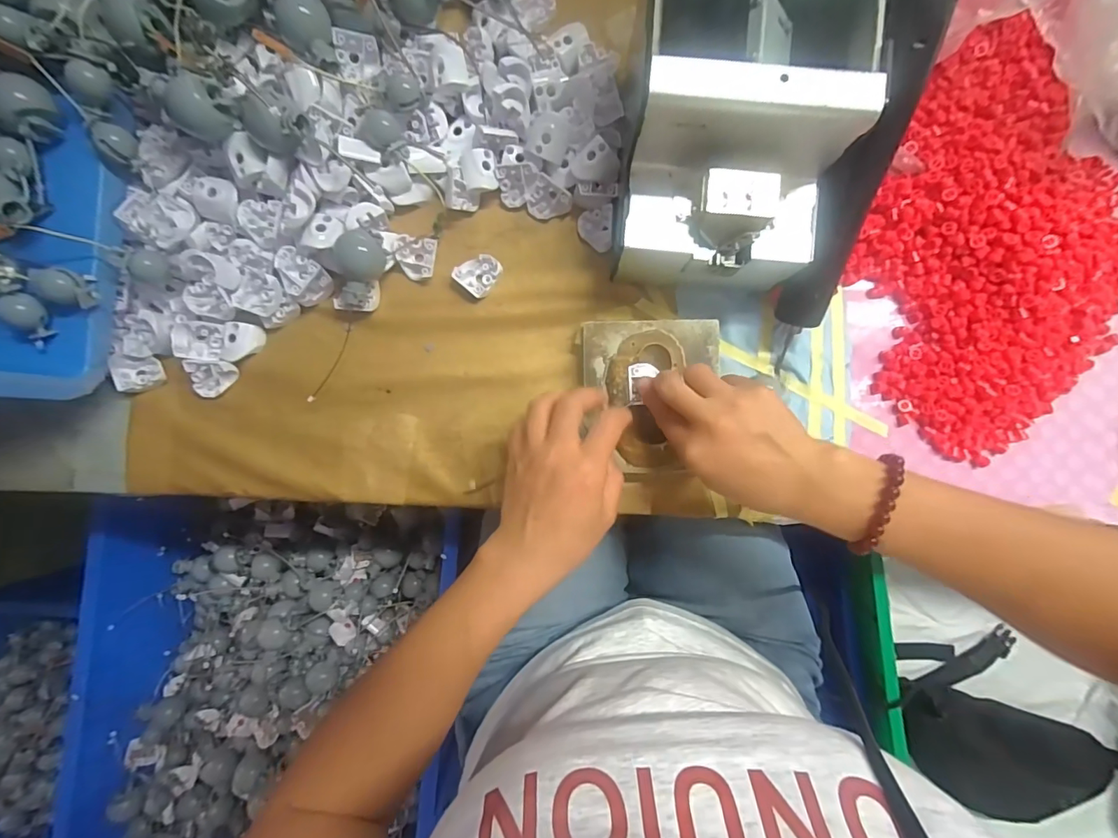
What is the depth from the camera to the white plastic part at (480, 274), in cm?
38.1
